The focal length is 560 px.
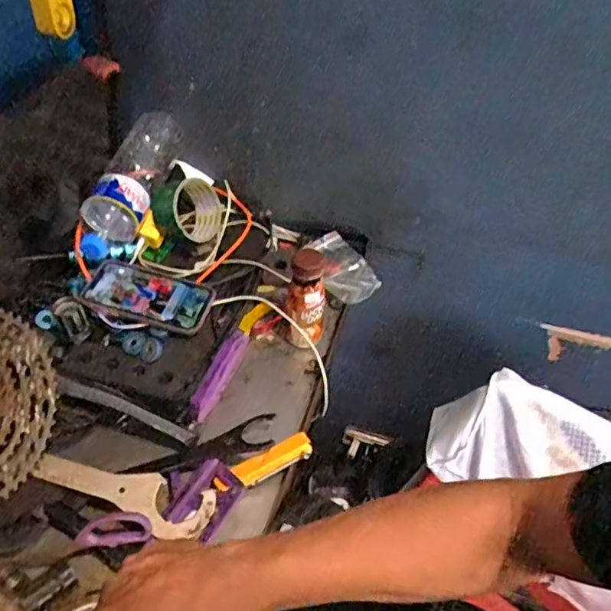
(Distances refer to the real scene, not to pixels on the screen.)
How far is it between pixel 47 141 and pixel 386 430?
2.941 ft

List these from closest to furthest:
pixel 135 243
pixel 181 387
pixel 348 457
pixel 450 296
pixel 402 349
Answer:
pixel 181 387, pixel 135 243, pixel 450 296, pixel 402 349, pixel 348 457

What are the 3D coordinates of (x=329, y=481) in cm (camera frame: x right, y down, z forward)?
(5.8, 42.0, 132.7)

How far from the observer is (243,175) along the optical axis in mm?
888

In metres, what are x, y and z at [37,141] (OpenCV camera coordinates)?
(-0.318, -0.195, 0.658)

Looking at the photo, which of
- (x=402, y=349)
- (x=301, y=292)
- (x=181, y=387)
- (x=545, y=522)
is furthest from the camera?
(x=402, y=349)

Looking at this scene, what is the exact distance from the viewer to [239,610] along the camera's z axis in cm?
38.4

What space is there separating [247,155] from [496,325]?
0.508 meters

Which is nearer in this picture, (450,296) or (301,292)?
(301,292)

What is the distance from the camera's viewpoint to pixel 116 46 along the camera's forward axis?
793 mm

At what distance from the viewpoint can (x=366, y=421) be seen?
4.090 feet

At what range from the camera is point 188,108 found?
2.690 feet

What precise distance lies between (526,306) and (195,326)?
541mm

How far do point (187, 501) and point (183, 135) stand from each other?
552 mm

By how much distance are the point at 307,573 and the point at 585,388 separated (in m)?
0.802

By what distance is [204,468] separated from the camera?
23.59 inches

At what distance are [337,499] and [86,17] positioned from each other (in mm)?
1053

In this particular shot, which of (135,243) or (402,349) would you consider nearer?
(135,243)

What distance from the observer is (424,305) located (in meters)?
0.992

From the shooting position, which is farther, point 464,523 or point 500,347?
point 500,347

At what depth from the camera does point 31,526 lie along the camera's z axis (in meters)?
0.551

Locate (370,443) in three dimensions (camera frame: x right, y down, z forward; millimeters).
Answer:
(149, 315, 1267)

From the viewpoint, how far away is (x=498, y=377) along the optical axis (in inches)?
32.21
